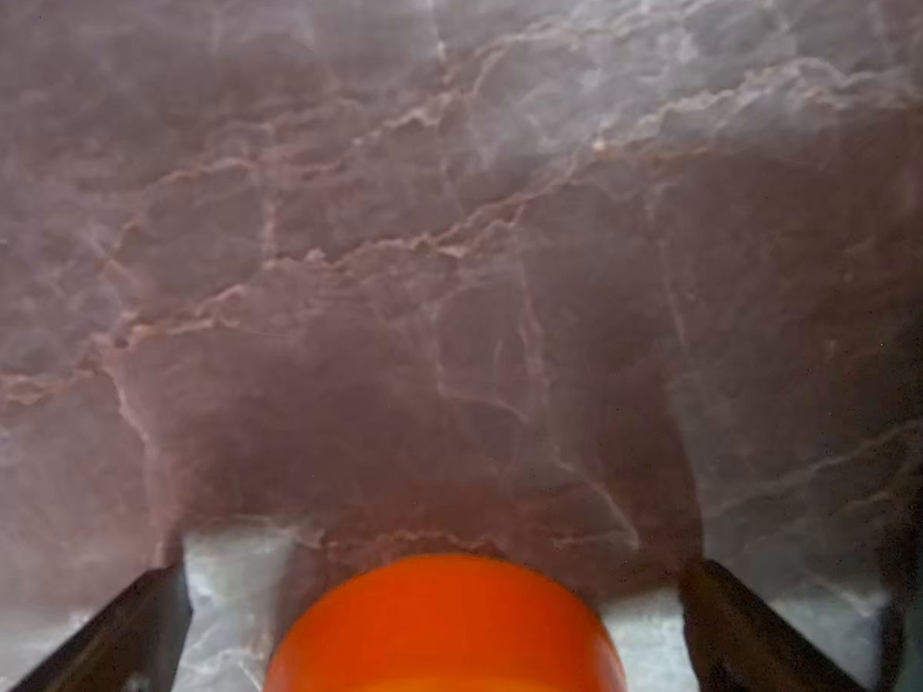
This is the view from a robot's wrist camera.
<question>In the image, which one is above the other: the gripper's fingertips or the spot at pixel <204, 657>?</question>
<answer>the gripper's fingertips</answer>
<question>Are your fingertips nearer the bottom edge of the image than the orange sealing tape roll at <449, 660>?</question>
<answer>no</answer>
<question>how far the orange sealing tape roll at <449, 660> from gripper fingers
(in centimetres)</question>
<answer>~1.9 centimetres</answer>
